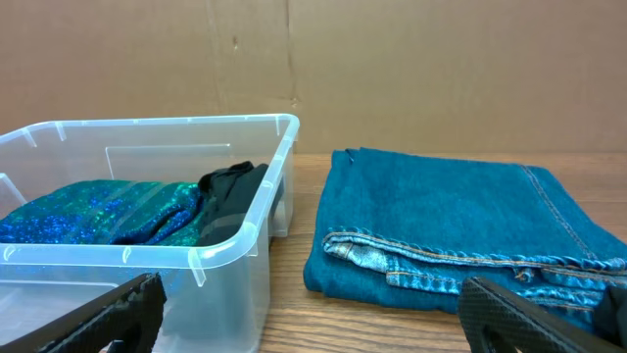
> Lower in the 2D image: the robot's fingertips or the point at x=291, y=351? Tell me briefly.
In the 2D image, the point at x=291, y=351 appears lower than the robot's fingertips.
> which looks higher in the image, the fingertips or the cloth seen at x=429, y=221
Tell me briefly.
In the image, the cloth seen at x=429, y=221 appears higher than the fingertips.
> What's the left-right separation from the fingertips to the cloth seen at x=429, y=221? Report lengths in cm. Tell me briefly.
From here, 12.6cm right.
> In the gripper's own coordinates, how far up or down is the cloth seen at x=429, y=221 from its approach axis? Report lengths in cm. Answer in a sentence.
Shift 11.5cm down.
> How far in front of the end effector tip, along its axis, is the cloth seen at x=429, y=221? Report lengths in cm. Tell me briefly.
Around 21.9cm forward.
